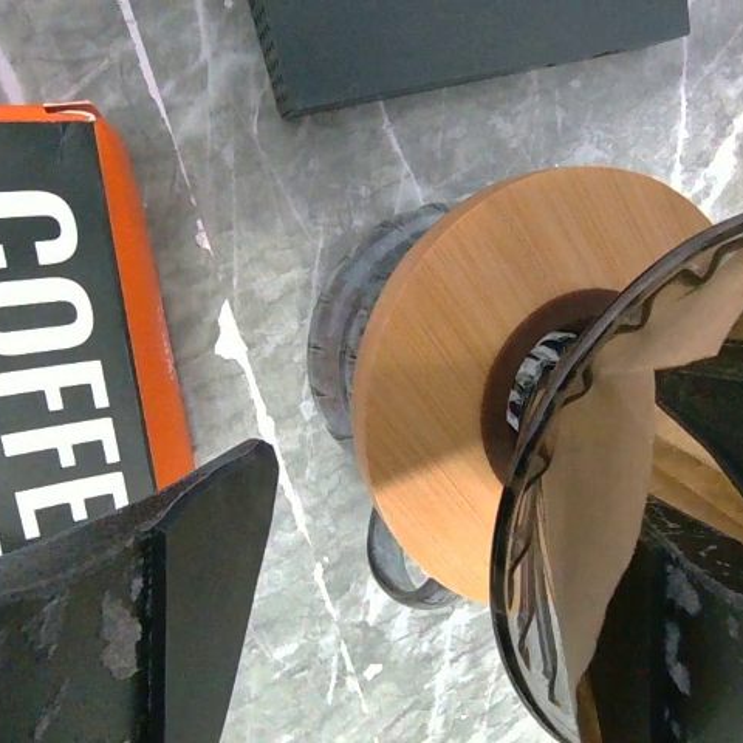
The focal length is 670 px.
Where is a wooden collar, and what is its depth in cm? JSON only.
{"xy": [446, 356], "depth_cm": 15.8}
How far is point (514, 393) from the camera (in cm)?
16.7
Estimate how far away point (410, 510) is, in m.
0.17
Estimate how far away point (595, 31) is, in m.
0.24
